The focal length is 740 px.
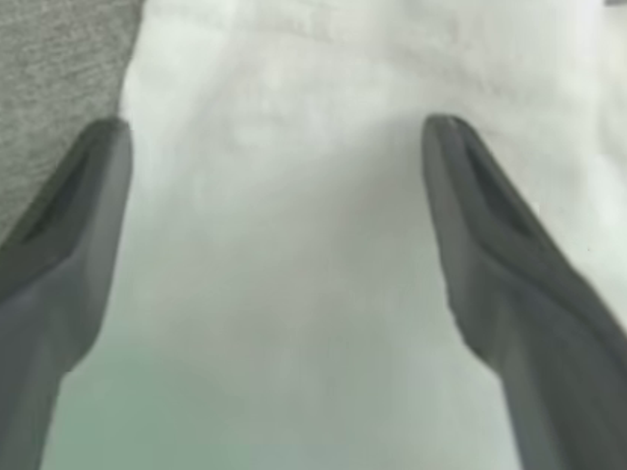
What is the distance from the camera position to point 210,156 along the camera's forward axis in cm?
11.3

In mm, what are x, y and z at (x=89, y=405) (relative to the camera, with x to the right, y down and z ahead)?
(-32, 24, 110)

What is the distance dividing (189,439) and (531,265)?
0.06 m

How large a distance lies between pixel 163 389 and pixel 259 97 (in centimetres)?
4.6

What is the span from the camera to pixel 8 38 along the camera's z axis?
0.10 m

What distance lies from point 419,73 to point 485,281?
4.4cm

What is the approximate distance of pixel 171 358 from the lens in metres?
0.11

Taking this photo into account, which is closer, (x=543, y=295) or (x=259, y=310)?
(x=543, y=295)

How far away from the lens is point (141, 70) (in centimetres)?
10.7

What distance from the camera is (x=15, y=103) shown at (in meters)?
0.10

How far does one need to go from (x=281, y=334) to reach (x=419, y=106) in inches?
1.64

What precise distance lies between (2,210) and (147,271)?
23 mm

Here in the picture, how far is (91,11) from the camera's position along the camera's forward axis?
10.3 centimetres

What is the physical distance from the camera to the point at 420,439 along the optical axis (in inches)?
4.76

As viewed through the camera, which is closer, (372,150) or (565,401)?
(565,401)

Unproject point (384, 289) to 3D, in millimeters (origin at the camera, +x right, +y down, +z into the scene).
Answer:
(11, 8, 120)

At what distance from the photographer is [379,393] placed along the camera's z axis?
4.76 inches

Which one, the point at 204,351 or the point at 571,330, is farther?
the point at 204,351

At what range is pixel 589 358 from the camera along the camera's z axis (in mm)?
75

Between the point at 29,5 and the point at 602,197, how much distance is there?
96 millimetres

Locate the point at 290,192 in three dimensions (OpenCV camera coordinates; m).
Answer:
(-0.003, -0.007, 0.116)
